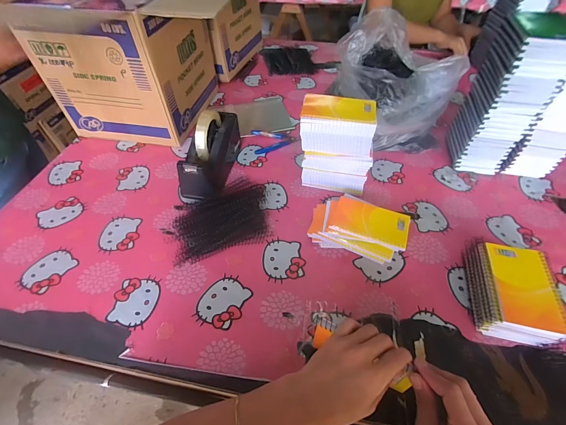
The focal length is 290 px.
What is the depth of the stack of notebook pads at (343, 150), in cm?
58.6
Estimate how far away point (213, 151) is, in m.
0.578
